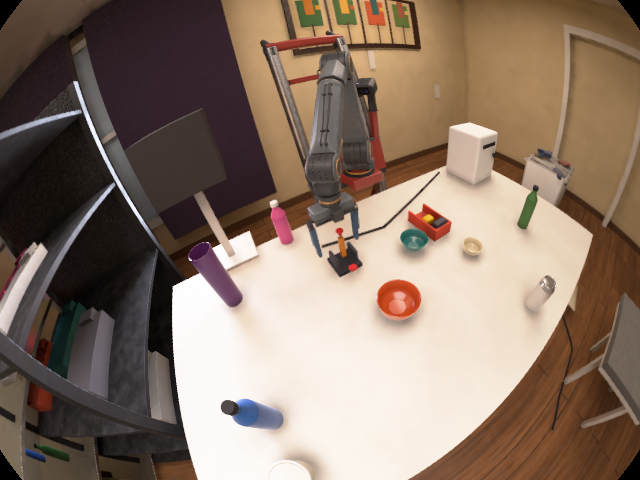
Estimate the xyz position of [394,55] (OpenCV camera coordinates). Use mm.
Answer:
(856, -2119, 1958)

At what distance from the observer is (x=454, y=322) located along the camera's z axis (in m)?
0.539

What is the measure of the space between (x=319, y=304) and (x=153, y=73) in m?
1.913

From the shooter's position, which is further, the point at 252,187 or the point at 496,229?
the point at 252,187

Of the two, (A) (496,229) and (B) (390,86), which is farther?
(B) (390,86)

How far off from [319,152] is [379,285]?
0.429 metres

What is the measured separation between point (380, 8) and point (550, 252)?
267.1cm

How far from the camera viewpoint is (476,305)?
1.820 feet

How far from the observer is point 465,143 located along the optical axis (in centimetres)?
90.6

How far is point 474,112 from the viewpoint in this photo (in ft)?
8.961

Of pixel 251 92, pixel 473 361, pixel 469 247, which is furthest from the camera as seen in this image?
pixel 251 92

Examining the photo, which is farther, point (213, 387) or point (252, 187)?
point (252, 187)

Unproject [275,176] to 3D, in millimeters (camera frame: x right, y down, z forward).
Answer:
(-459, -655, 2290)

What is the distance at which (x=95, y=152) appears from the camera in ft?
1.948

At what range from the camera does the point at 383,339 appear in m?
0.558

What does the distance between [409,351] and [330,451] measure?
0.318 m

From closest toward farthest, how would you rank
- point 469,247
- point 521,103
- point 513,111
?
1. point 469,247
2. point 521,103
3. point 513,111

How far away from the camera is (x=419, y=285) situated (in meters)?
0.657

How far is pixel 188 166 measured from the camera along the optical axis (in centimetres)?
54.7

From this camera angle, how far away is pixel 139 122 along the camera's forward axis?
1.218 metres

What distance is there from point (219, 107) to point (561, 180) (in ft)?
10.277

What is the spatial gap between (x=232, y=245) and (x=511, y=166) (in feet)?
12.274

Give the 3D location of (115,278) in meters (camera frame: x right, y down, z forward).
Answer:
(-1.079, 0.203, 0.867)
